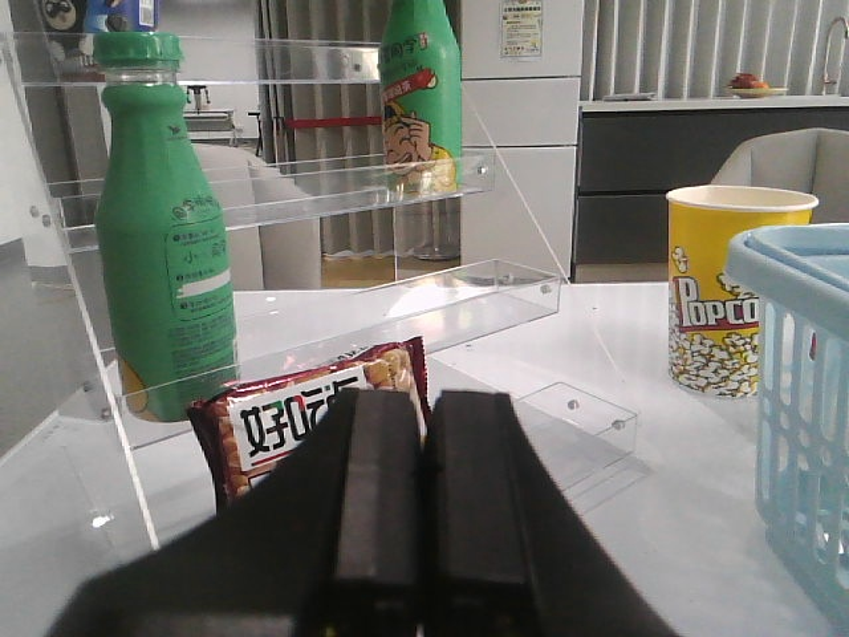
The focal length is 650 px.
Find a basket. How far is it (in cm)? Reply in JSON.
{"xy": [803, 398], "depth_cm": 34.7}
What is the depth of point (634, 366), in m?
0.67
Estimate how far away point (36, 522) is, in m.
0.45
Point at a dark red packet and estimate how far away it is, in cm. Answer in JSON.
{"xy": [299, 412], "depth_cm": 35.0}
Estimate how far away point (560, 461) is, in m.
0.51
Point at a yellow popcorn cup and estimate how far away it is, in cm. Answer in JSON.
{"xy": [730, 299], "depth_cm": 55.8}
